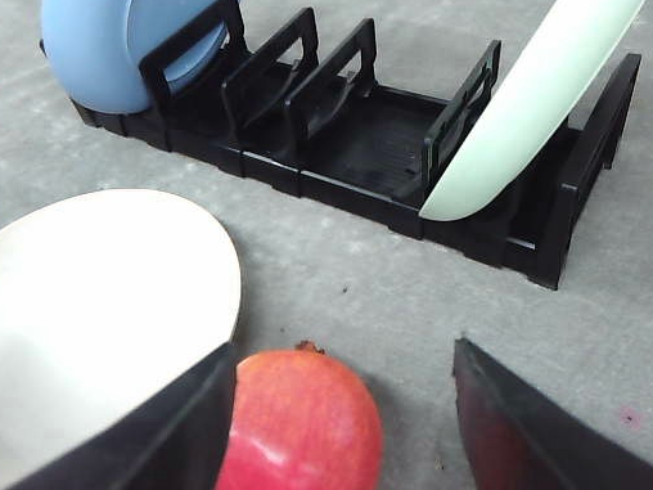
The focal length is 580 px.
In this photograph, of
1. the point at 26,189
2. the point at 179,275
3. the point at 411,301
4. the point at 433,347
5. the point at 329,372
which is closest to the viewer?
the point at 329,372

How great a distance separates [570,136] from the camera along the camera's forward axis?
14.38 inches

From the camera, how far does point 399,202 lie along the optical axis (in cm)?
35.3

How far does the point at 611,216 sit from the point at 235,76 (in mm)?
250

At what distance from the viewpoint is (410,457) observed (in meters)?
0.278

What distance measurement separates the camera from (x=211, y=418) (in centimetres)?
10.6

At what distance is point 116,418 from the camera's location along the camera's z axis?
31.6 cm

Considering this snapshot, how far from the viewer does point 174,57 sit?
42.0 cm

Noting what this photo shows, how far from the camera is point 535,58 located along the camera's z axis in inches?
8.18

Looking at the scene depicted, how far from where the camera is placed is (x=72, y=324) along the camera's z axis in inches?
14.28

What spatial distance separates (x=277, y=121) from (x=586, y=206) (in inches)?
8.94

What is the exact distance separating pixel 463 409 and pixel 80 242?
346mm

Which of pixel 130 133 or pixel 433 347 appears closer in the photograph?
pixel 433 347

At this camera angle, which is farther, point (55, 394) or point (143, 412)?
point (55, 394)

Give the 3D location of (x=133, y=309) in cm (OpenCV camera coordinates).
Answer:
(-11.8, 3.9, 36.2)

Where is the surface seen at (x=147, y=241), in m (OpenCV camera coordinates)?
(-0.121, -0.003, 0.395)

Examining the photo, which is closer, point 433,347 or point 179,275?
point 433,347

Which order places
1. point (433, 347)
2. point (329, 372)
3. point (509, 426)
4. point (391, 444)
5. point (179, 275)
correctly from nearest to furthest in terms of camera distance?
1. point (509, 426)
2. point (329, 372)
3. point (391, 444)
4. point (433, 347)
5. point (179, 275)

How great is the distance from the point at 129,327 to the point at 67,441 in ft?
0.228

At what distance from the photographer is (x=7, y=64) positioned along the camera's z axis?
0.586m

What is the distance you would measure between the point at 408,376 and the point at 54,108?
1.327ft

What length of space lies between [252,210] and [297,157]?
0.169ft

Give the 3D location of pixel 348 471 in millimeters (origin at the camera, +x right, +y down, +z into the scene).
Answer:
(9, 85, 224)
